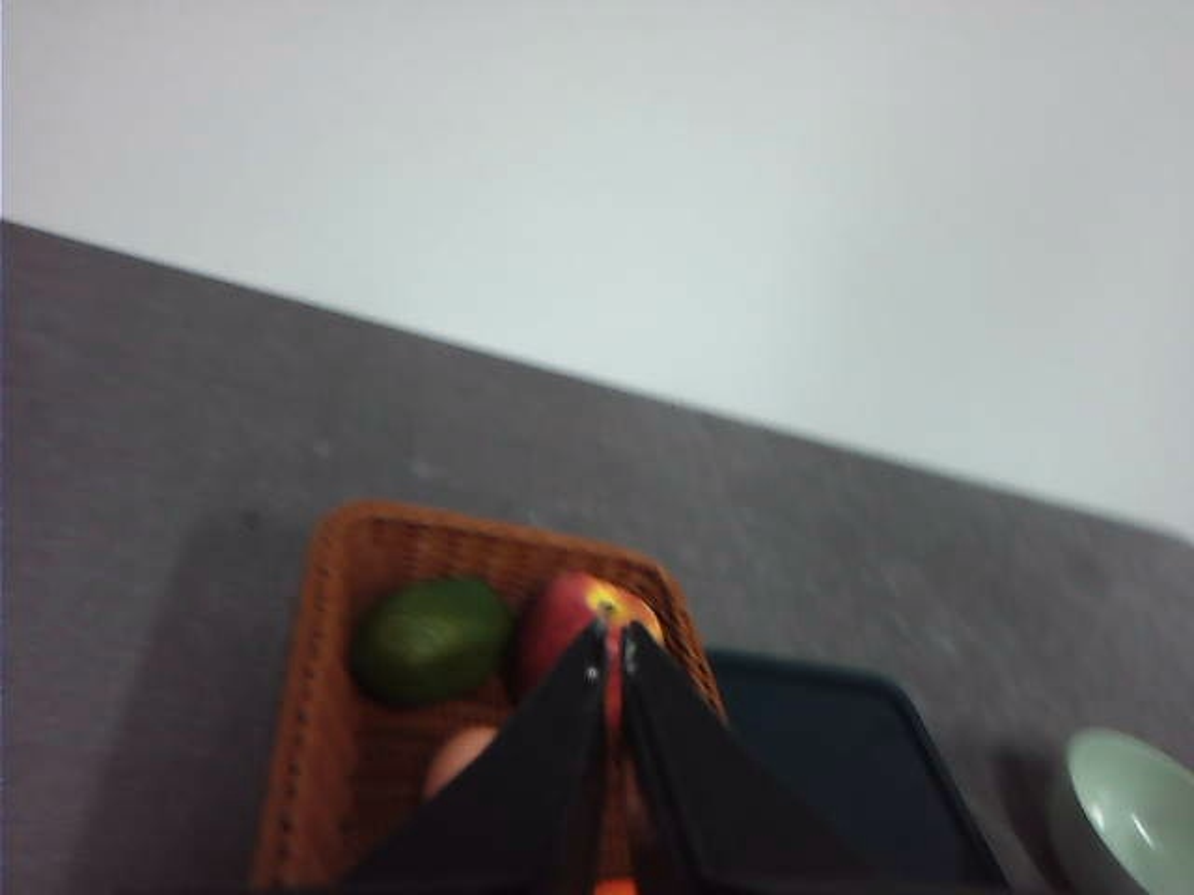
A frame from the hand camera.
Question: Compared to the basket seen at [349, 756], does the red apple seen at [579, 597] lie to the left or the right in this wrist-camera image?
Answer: right

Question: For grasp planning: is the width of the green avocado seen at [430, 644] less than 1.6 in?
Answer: no

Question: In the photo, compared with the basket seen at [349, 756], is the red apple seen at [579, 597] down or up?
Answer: up

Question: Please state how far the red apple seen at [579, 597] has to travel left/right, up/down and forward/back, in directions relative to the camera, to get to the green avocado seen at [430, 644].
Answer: left 2.5 in, then down 0.6 in, then back 1.2 in

